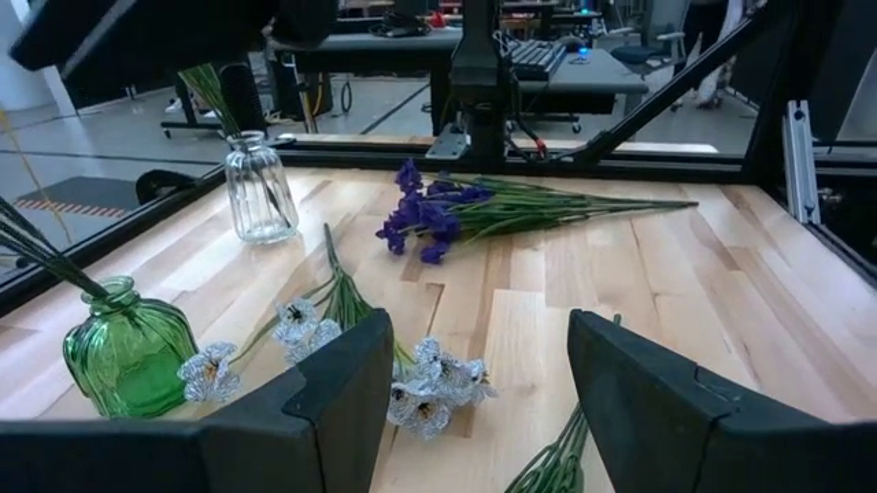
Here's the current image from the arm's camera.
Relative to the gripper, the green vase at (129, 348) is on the left.
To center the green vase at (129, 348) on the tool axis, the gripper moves 19.6 cm to the left and 8.8 cm down.
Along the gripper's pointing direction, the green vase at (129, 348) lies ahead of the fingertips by 12.7 cm.
